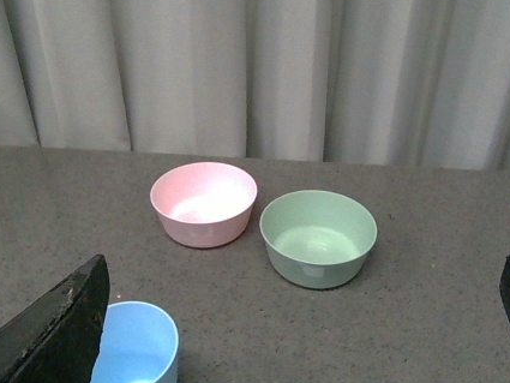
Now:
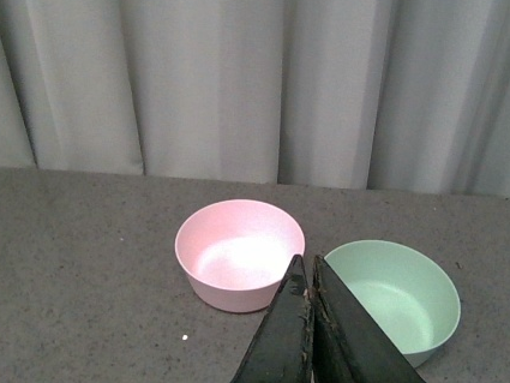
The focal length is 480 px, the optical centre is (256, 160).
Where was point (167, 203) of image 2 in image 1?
[149, 172]
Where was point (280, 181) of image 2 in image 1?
[247, 156]
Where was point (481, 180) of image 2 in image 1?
[424, 156]
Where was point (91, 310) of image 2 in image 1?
[81, 247]
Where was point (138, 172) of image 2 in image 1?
[126, 148]
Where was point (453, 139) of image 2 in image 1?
[393, 117]
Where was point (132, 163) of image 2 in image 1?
[121, 141]
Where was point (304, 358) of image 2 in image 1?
on the gripper
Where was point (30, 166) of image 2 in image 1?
[34, 144]
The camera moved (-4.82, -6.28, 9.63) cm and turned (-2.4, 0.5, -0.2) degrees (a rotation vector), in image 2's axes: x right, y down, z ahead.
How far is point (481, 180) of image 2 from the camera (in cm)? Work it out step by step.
In image 1: (424, 156)
Lens distortion: small
Without the rotation = (424, 156) rotated by (2.4, -0.5, 0.2) degrees = (420, 136)
Shift in x = 420 - 481 = -61 px
Pixels from centre = 420 - 256 = 164 px
Depth = (focal length * move right - pixels from centre * move ahead) / shift = (480 * (-4.82) - 164 * 9.63) / (-61) = (-2313.6 - 1579.32) / (-61) = -3892.92 / (-61) = 63.8 cm
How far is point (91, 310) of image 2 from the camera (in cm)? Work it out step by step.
In image 1: (81, 247)
Lens distortion: small
Without the rotation = (81, 247) rotated by (2.4, -0.5, 0.2) degrees = (77, 226)
Shift in y = 226 - 310 = -84 px
Pixels from centre = 226 - 160 = 66 px
Depth = (focal length * move down - pixels from centre * move ahead) / shift = (480 * (-6.28) - 66 * 9.63) / (-84) = (-3014.4 - 635.58) / (-84) = -3649.98 / (-84) = 43.5 cm
